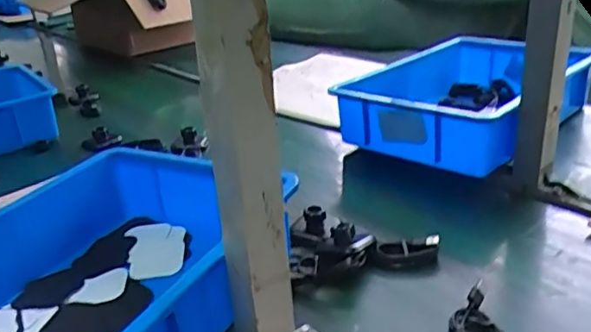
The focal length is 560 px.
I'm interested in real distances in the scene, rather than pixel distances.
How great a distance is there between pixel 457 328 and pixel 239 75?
12.02 inches

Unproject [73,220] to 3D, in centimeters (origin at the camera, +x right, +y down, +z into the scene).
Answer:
(-25.9, 6.4, 66.0)

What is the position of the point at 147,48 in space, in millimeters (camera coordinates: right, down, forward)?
(-405, -321, 1537)

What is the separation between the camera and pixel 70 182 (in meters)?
0.64

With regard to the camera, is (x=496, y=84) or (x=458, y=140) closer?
(x=458, y=140)

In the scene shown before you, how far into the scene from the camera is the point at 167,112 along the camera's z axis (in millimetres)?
1481

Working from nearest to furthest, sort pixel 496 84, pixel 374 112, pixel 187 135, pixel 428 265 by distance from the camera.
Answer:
1. pixel 428 265
2. pixel 374 112
3. pixel 187 135
4. pixel 496 84

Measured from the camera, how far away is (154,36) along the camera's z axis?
149.1cm

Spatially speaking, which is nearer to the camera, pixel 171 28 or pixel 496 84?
pixel 496 84

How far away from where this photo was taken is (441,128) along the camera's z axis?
0.74 metres

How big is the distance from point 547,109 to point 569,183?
4.39 inches

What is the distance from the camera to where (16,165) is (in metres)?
1.00

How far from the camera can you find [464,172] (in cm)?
74.9

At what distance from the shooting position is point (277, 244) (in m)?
0.45

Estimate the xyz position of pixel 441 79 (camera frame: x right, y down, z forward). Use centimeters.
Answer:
(27.1, -16.0, 104.3)

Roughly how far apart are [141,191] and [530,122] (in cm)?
48.9

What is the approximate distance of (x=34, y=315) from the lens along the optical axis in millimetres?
556

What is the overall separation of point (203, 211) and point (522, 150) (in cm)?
41.6

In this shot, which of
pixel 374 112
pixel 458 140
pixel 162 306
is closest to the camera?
pixel 162 306

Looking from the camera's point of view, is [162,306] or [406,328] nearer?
[162,306]

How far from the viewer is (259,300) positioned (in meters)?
0.46

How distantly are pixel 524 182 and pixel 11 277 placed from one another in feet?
2.08

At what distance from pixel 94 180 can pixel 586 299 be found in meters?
0.53
